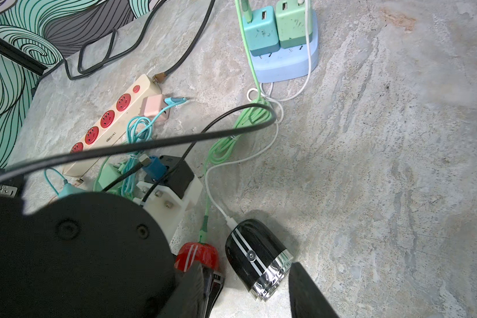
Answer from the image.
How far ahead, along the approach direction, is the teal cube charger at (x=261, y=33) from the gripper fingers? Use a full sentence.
The gripper's remaining advance to be level with the teal cube charger at (x=261, y=33) is 0.234 m.
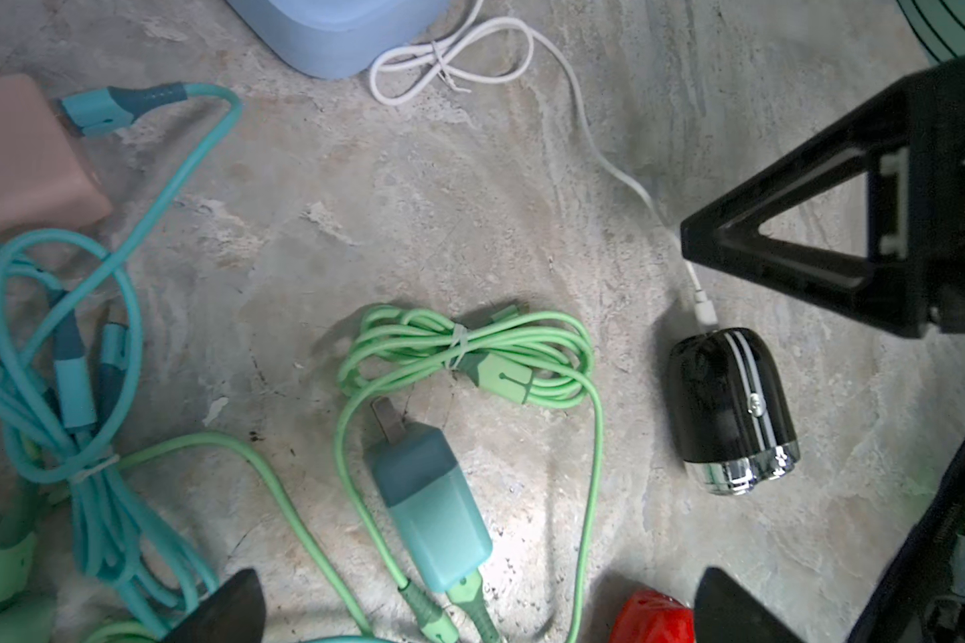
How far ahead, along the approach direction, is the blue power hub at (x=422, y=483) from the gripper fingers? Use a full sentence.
The gripper's remaining advance to be level with the blue power hub at (x=422, y=483) is 0.047 m.
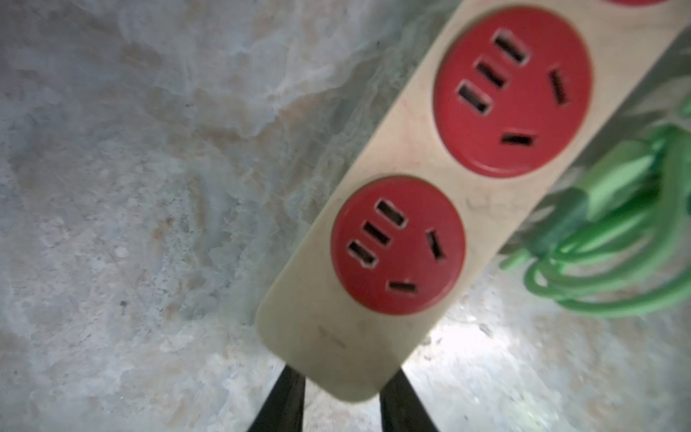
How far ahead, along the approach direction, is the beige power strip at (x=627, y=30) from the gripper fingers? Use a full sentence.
The gripper's remaining advance to be level with the beige power strip at (x=627, y=30) is 0.013 m.
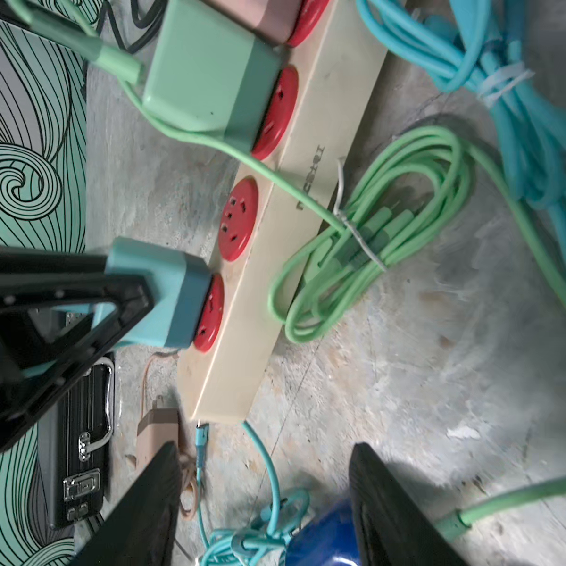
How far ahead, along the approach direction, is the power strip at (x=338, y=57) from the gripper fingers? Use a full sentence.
The gripper's remaining advance to be level with the power strip at (x=338, y=57) is 0.081 m.
